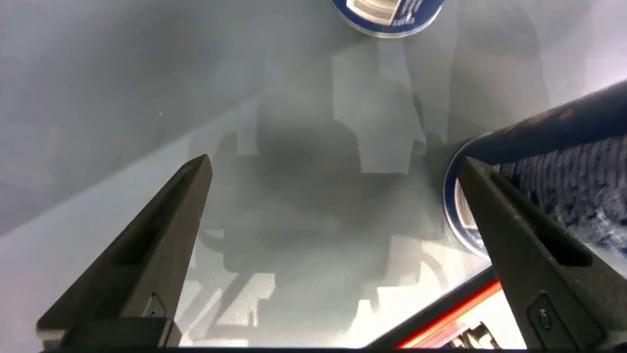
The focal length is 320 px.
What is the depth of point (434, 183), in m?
0.162
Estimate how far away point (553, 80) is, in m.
0.170
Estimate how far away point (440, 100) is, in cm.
16.7
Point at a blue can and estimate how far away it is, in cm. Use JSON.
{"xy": [388, 19], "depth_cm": 15.9}
